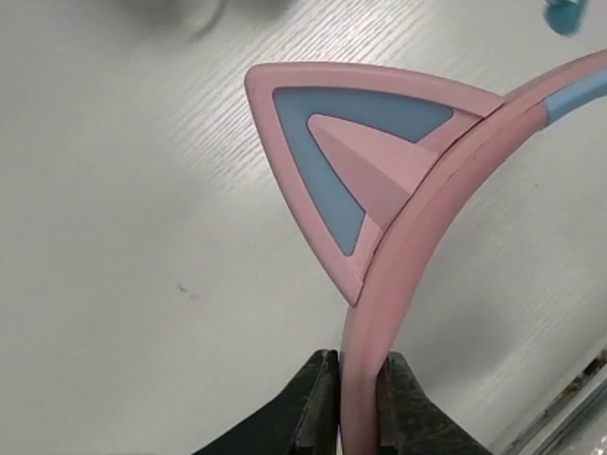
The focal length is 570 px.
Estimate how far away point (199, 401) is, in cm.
32.3
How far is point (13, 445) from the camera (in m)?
0.311
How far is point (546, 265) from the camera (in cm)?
34.5
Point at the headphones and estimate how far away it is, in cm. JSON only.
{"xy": [379, 151], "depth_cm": 11.6}
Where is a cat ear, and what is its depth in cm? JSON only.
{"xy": [353, 133], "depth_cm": 11.5}
